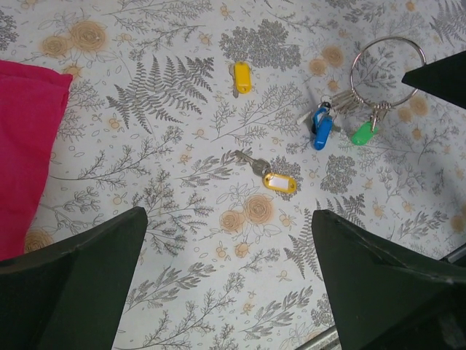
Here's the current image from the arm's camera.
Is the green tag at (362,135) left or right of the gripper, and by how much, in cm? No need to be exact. Right 20 centimetres
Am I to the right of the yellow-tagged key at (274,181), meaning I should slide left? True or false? False
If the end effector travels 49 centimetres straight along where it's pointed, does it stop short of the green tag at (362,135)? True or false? False
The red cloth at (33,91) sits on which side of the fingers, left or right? Left
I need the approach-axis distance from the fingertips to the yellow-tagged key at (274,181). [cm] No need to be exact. 16 centimetres
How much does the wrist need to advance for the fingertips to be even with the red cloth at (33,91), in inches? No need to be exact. 8 inches
